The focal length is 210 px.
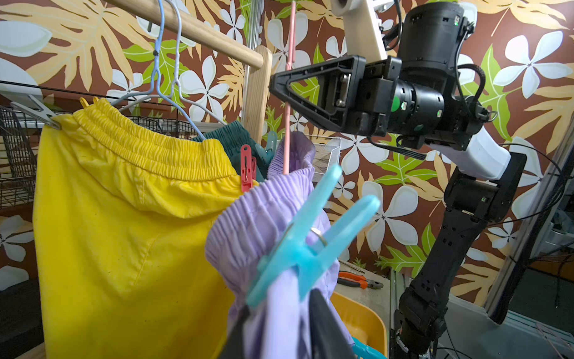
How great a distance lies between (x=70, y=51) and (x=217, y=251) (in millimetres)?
583

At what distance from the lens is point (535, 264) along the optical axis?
634 millimetres

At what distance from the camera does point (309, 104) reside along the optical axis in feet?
0.659

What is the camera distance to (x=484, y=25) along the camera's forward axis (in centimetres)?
57.7

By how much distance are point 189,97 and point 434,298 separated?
2.758 feet

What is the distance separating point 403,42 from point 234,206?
0.263 metres

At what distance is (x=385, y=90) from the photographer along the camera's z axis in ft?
0.603

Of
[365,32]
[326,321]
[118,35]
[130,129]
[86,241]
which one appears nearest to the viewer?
[326,321]

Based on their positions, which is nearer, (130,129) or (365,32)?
(365,32)

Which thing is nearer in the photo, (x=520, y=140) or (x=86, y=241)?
(x=86, y=241)

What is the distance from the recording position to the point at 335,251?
8.7 cm

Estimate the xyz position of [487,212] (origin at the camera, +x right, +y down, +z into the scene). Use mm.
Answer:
(375, 58, 394)

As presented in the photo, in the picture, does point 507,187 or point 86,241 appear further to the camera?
point 507,187

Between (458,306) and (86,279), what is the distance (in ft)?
3.095

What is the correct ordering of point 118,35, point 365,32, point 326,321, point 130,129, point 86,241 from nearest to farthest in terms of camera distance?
point 326,321
point 365,32
point 130,129
point 86,241
point 118,35

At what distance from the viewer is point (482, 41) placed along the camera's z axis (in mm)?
583

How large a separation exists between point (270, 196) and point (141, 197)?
22.7cm

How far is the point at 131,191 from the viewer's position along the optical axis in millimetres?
275

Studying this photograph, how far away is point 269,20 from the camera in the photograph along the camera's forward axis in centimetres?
85.6

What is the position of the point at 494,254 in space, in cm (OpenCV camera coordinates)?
(64.2, 21.9, 65.2)

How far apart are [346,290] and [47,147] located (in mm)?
741

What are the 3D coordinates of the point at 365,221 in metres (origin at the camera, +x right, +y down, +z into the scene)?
(0.033, 0.017, 0.090)

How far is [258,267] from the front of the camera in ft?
0.305
